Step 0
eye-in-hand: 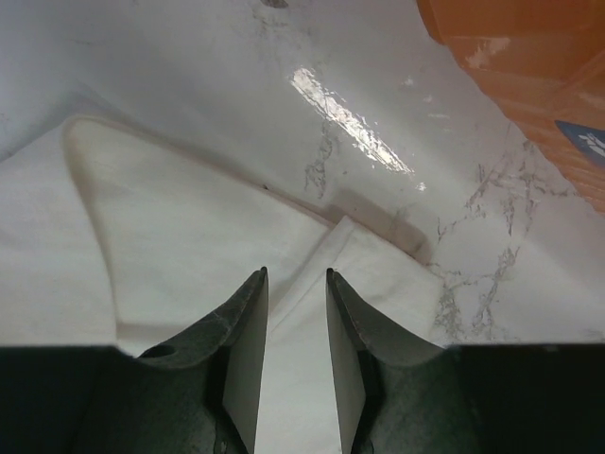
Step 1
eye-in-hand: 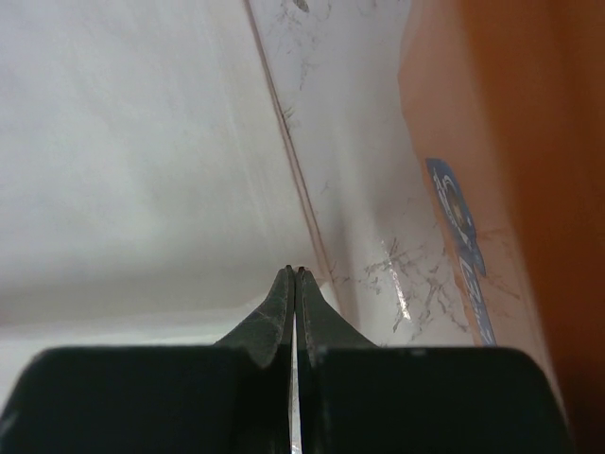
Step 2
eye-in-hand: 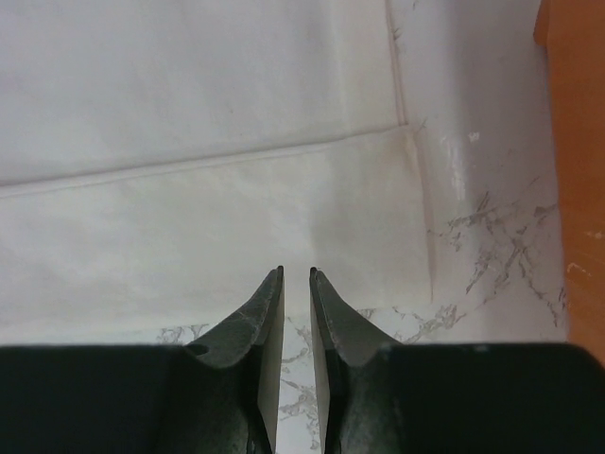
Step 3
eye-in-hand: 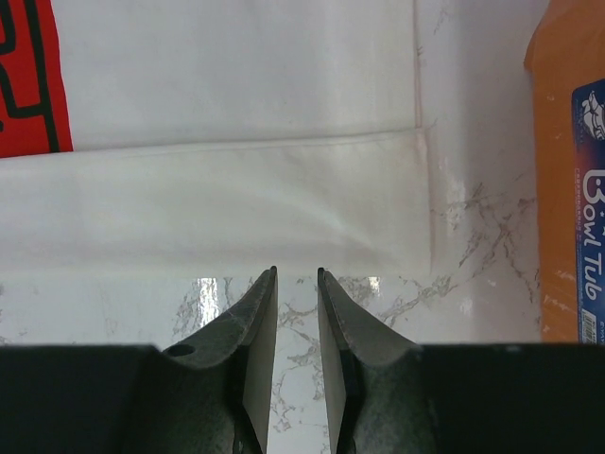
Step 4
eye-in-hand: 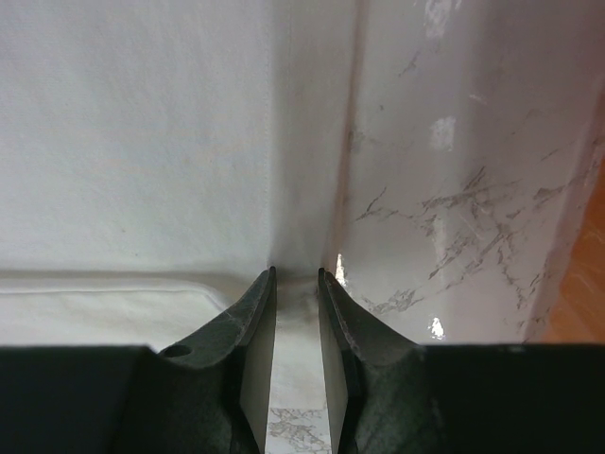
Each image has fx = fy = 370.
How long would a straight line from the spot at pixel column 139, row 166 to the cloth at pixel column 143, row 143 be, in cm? It comes to 1 centimeter.
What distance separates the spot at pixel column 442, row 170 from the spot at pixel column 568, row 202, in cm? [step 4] Roughly 6 centimeters in a straight line.
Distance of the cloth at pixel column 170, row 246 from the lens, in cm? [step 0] It's roughly 18 centimeters from the lens.
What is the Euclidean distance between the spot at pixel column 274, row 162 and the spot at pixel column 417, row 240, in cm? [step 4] approx 7 centimeters
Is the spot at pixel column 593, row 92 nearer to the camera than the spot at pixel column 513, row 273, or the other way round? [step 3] The spot at pixel column 593, row 92, I think.
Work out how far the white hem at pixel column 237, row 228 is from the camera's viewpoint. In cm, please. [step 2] 20 centimeters from the camera.
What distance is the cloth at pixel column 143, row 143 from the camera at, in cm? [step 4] 12 centimeters.
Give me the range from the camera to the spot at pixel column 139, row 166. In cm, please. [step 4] 12 centimeters, roughly.
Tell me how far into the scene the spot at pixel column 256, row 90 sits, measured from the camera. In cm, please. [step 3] The depth is 23 centimeters.
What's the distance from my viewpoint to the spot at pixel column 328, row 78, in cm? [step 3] Close to 22 centimeters.
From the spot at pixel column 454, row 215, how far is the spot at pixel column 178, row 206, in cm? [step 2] I'd say 14 centimeters.
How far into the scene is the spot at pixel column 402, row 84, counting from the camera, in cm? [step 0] It's about 17 centimeters away.
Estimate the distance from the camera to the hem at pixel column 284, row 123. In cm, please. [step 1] Close to 20 centimeters.
